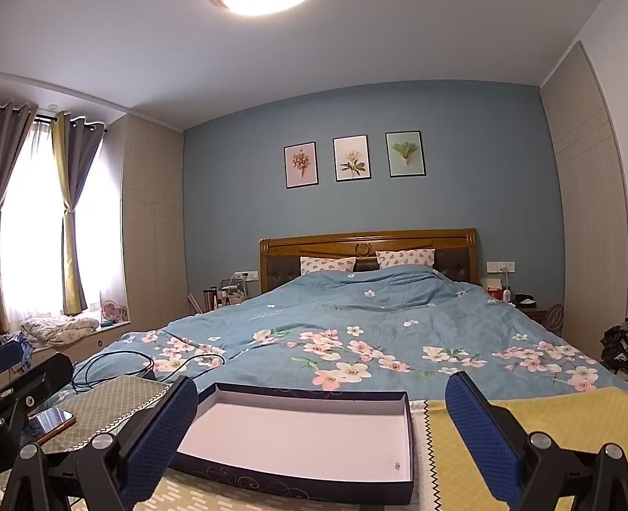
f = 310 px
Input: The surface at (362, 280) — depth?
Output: approx. 2.088 m
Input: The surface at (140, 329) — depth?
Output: approx. 2.332 m
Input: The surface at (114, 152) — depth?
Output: approx. 2.290 m
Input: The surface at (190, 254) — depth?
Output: approx. 3.016 m
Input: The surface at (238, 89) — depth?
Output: approx. 2.401 m
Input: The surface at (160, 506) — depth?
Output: approx. 0.191 m
